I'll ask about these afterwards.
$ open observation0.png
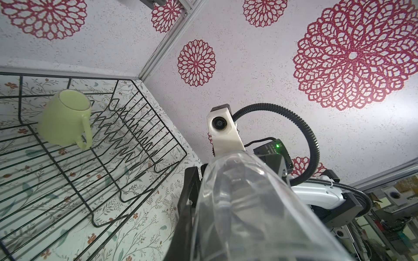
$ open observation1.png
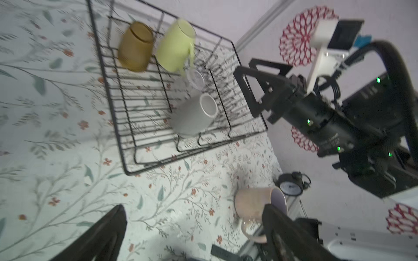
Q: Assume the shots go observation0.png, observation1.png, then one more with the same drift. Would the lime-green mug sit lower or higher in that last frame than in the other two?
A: higher
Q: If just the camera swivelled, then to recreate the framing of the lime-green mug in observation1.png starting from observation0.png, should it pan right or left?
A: left
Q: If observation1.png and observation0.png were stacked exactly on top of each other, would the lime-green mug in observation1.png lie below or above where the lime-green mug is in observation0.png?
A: above
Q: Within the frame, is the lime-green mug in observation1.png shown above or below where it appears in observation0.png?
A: above
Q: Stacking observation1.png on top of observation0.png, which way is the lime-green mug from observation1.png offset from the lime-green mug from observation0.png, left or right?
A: right
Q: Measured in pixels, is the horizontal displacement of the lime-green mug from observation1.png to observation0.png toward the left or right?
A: left
